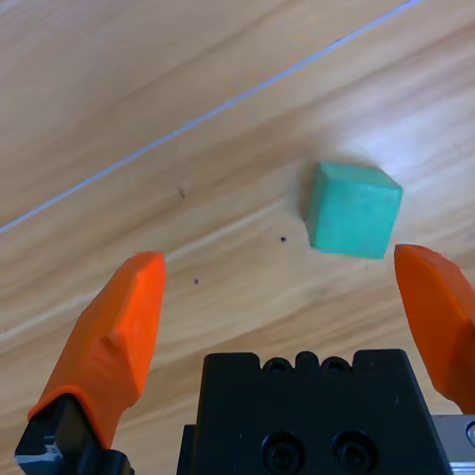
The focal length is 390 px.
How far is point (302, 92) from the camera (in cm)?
22.1
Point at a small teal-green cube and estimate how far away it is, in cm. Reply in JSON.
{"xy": [354, 200], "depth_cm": 20.2}
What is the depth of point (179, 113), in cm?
22.8
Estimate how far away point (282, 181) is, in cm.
24.1
